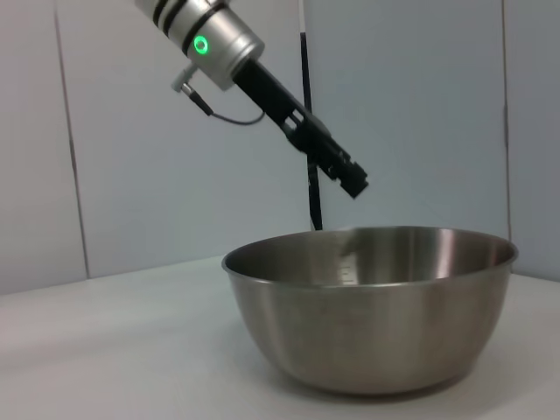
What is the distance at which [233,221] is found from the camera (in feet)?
3.063

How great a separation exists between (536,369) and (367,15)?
593 mm

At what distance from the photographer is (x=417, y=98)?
752mm

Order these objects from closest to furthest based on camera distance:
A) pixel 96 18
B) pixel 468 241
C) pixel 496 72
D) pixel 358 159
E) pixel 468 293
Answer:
pixel 468 293 < pixel 468 241 < pixel 496 72 < pixel 96 18 < pixel 358 159

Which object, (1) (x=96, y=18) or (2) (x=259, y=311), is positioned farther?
(1) (x=96, y=18)

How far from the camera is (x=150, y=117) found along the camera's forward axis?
0.835m

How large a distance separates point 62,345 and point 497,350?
403 mm

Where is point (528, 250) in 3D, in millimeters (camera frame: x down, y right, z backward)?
(47, 291, -643)

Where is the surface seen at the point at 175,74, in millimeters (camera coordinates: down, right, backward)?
(-218, -176, -850)

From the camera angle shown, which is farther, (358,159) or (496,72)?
(358,159)

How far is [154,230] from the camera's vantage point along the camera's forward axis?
861 millimetres

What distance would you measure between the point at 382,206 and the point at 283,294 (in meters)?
0.547

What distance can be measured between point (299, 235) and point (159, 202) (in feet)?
1.320

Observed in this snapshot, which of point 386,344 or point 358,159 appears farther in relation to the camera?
point 358,159

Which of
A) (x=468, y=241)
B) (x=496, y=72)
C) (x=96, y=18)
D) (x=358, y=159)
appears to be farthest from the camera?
(x=358, y=159)

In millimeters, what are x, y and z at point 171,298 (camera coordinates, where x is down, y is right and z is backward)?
(110, -145, -670)

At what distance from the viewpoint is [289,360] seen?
1.194 ft

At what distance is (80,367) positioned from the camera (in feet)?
1.522

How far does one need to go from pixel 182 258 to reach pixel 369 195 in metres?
0.331

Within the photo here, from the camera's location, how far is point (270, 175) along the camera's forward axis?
3.148ft

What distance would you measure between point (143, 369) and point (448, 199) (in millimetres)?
473

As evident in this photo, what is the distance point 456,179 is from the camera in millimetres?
720

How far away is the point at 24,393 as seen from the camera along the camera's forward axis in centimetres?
41.9
